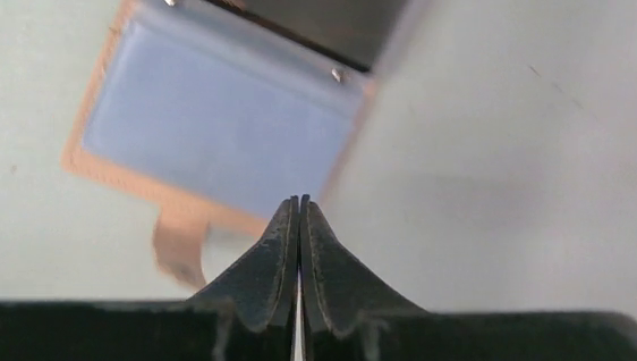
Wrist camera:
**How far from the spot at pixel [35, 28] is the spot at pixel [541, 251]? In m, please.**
Around 0.255 meters, point to point.

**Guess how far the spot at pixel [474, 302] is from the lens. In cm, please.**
Somewhere near 26.2 centimeters.

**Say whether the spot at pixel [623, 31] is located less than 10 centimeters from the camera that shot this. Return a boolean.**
false

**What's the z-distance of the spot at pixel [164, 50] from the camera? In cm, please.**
I'd say 17.4 centimeters.

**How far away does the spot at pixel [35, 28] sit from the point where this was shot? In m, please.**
That's 0.170 meters.

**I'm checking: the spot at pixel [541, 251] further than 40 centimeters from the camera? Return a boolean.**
false

